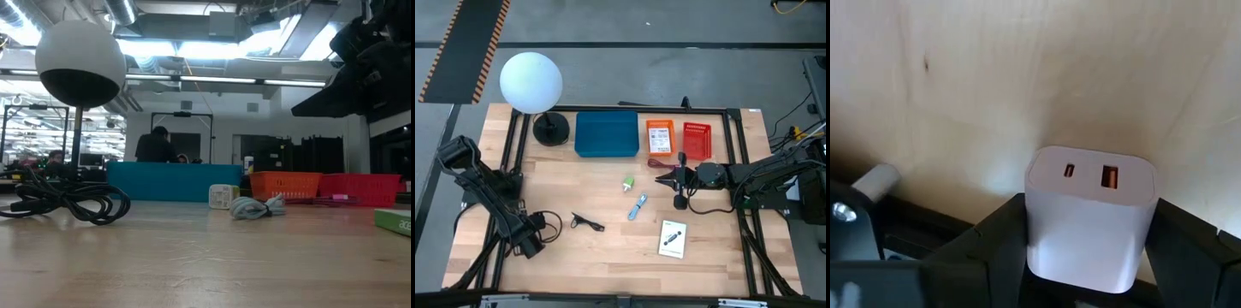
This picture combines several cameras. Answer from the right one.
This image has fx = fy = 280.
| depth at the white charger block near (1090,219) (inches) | 3.3 |
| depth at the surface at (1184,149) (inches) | 3.6 |
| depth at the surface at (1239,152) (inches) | 3.4 |
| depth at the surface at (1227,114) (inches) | 3.2 |
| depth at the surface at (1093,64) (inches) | 3.3 |
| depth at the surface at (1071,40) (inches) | 3.2 |
